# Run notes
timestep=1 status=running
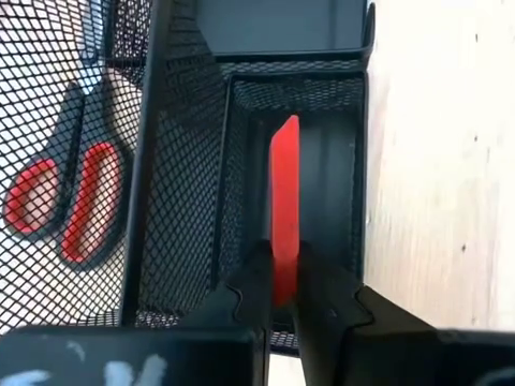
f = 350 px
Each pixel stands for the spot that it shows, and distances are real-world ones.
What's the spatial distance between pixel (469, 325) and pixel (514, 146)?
77 millimetres.
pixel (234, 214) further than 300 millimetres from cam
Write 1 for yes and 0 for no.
0
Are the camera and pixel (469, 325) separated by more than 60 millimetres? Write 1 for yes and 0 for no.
1
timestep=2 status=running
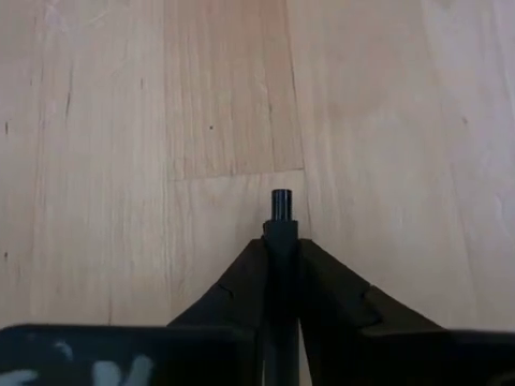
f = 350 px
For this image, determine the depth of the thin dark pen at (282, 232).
97 millimetres.
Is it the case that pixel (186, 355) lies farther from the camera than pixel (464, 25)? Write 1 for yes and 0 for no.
0
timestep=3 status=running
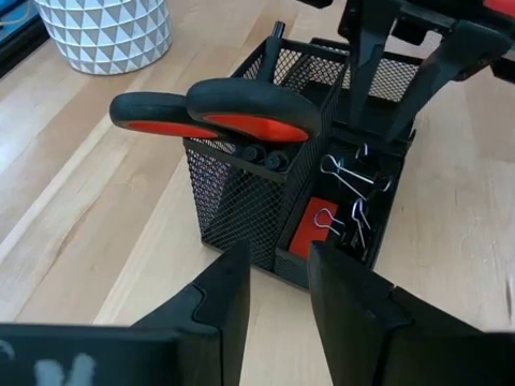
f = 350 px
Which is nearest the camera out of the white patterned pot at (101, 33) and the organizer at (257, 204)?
The organizer.
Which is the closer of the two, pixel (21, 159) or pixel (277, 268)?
Pixel (277, 268).
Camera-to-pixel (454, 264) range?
234 millimetres.
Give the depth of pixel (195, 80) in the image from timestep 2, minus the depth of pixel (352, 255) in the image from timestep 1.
-28 millimetres.
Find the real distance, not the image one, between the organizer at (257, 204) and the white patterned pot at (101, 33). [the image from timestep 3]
270 millimetres.
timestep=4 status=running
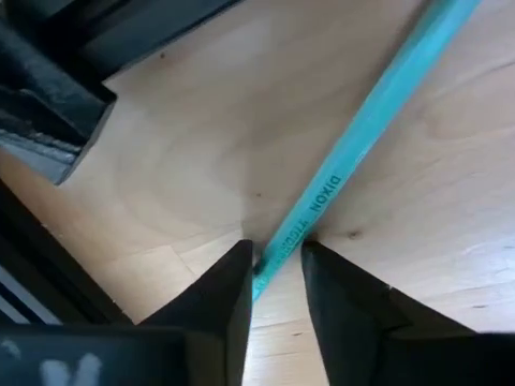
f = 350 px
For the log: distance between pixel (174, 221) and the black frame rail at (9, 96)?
47 millimetres.
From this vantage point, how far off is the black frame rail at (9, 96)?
53 millimetres.
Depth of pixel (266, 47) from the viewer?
64 millimetres.
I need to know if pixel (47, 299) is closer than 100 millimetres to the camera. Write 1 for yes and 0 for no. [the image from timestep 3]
0
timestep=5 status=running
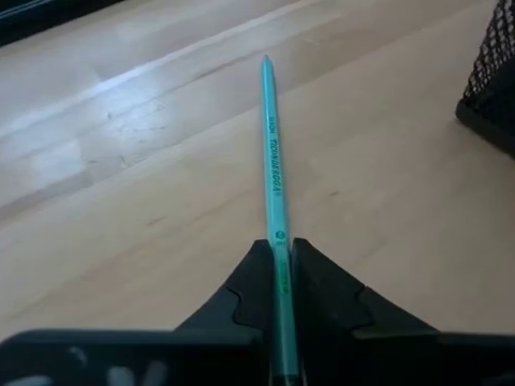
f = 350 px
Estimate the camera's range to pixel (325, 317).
65 millimetres.
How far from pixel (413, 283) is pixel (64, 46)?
267 millimetres.
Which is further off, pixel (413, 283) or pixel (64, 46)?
Pixel (64, 46).
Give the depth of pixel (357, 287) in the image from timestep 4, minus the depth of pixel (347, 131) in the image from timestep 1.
-88 millimetres.
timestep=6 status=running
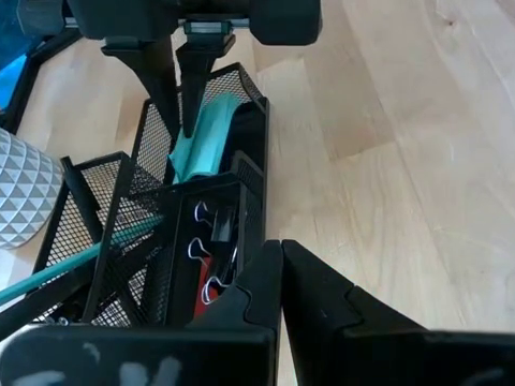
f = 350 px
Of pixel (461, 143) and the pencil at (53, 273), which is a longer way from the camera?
Pixel (461, 143).
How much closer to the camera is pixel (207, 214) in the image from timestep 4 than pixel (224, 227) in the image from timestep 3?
116 millimetres.
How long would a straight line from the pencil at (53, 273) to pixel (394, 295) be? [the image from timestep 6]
196 millimetres.
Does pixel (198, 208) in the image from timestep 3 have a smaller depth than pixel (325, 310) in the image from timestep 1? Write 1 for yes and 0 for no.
0
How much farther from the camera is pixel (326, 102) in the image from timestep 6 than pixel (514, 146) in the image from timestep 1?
141 millimetres.
